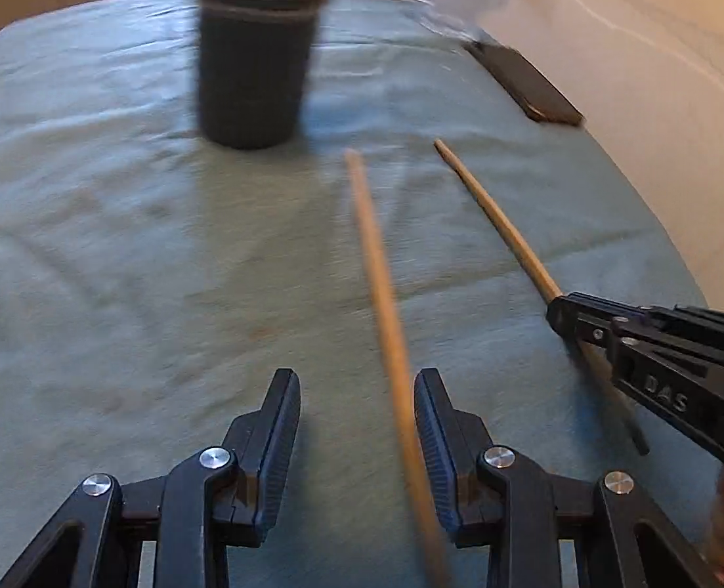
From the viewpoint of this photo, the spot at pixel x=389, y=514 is 14 centimetres away.
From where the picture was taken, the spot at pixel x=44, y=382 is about 13 centimetres away.
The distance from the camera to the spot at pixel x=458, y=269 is 21 centimetres.
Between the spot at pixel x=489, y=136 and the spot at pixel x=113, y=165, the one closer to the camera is the spot at pixel x=113, y=165.
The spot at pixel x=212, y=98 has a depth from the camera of 21 centimetres.
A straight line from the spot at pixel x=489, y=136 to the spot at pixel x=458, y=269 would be 15 centimetres long.
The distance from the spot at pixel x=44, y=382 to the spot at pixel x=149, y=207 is 10 centimetres.
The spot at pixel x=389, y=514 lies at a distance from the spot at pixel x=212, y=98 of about 23 centimetres.
